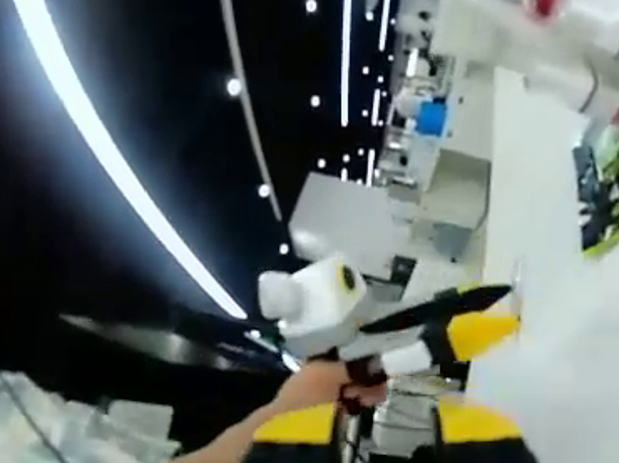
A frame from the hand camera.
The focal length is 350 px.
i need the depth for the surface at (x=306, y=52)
Roughly 13.8 ft

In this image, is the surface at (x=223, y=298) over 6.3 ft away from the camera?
Yes

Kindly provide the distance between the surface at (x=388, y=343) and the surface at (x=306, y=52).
Roughly 15.3 ft

